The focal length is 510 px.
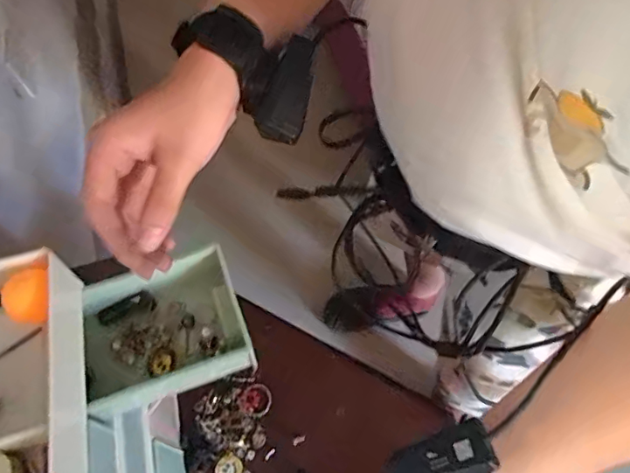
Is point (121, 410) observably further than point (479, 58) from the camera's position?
Yes

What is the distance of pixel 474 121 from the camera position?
0.312 metres

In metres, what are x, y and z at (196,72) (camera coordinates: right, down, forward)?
(-0.074, -0.103, 0.313)

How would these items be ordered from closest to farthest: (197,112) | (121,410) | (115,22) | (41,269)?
1. (197,112)
2. (41,269)
3. (121,410)
4. (115,22)

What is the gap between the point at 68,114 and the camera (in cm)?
108.3

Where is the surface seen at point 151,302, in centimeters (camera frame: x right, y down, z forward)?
(-14.3, 5.6, 45.1)

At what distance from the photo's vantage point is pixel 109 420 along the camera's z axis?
0.404 metres

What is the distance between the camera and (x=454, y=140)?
342 millimetres

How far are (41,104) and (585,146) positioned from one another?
1.021m

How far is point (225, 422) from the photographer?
597mm

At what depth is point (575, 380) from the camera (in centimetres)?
34.3

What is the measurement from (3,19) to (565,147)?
97.7 cm

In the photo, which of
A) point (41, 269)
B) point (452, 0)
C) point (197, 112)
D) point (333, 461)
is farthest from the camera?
point (333, 461)

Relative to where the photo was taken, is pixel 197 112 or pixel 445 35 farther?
pixel 197 112

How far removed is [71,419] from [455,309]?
45.2 cm

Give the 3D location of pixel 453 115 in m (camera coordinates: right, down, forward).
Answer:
(0.090, -0.079, 0.326)

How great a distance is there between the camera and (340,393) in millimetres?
604

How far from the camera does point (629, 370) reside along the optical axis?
0.319m

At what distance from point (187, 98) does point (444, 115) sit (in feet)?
0.547

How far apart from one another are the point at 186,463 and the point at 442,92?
0.476m

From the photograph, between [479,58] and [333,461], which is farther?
[333,461]

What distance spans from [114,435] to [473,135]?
0.347 meters

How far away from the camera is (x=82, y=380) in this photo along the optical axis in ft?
1.227
